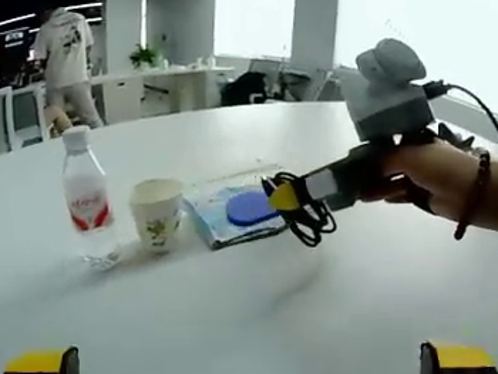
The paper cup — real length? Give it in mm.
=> 96 millimeters.
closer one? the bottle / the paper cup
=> The bottle.
